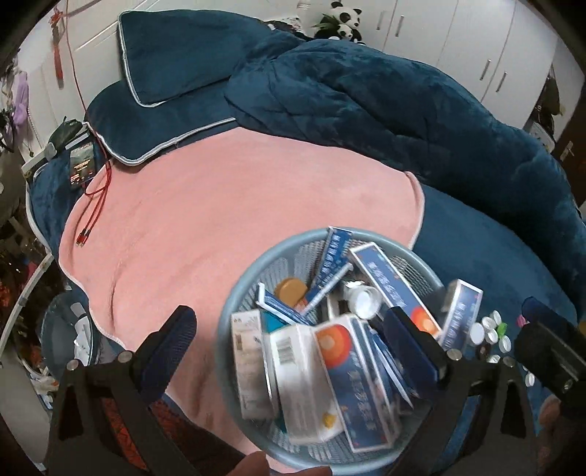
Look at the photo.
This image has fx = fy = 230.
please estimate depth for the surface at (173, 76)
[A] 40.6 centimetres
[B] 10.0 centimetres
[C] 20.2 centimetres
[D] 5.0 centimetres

[A] 40.6 centimetres

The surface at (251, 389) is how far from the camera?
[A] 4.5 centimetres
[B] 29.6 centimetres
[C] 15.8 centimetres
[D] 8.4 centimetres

[C] 15.8 centimetres

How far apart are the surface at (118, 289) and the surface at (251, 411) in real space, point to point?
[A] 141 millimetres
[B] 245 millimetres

[B] 245 millimetres

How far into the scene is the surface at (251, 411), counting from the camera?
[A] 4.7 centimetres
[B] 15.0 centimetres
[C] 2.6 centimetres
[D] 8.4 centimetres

[B] 15.0 centimetres

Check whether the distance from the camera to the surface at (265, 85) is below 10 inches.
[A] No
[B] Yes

[A] No

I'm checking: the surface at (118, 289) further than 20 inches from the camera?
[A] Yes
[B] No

[B] No

